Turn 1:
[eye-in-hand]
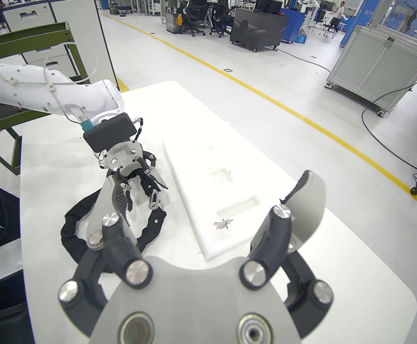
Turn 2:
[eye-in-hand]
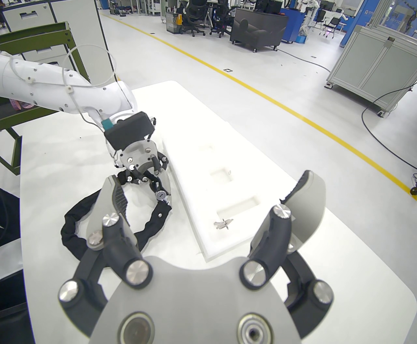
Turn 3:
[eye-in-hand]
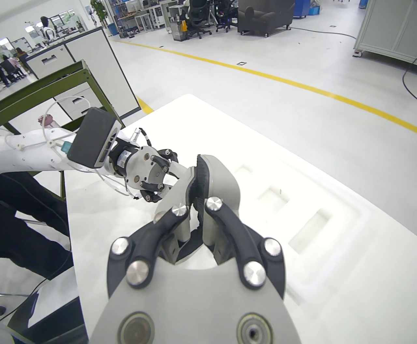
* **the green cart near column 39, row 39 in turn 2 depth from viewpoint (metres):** 0.60
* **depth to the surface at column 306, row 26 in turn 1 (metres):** 4.00
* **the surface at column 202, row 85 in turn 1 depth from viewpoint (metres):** 2.03
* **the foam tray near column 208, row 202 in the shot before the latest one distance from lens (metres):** 0.32
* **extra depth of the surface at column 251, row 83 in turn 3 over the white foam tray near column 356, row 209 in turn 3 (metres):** 1.62
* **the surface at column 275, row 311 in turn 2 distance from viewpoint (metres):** 0.05
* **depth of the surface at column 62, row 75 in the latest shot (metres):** 0.90
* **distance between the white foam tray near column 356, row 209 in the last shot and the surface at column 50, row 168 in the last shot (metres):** 0.60
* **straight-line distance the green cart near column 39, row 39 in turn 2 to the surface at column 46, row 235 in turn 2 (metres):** 0.86
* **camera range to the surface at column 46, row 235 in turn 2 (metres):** 0.30
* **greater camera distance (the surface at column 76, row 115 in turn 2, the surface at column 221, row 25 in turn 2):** surface at column 221, row 25 in turn 2
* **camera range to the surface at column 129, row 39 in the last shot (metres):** 5.04
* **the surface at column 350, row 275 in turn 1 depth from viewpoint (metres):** 0.27
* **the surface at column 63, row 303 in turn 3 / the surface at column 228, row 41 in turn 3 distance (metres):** 4.23
